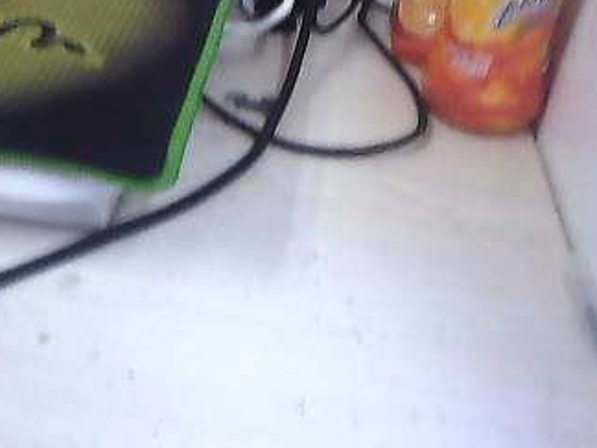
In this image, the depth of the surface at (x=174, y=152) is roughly 29 centimetres.
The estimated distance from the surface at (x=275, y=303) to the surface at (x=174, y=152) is 7 centimetres.
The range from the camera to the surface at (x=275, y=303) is 32 centimetres.
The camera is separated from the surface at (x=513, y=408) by 30 centimetres.
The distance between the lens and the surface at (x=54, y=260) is 32 centimetres.
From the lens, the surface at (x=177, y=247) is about 34 centimetres away.
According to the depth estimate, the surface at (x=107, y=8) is 37 centimetres from the camera.
